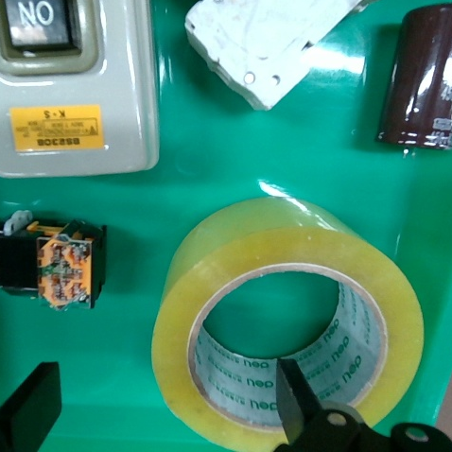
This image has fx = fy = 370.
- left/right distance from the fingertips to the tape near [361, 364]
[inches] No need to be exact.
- Probably 3in right.
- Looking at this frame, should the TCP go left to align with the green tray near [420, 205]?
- No.
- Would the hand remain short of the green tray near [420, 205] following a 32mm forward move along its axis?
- No.
